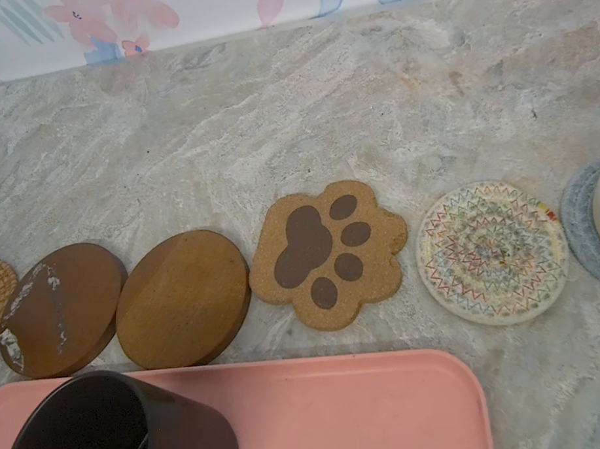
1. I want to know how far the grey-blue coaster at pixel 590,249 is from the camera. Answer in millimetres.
300
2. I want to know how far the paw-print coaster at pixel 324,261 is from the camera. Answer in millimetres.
337
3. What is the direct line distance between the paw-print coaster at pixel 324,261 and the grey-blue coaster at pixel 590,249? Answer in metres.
0.188
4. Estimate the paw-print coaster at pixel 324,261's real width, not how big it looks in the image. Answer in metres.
0.119
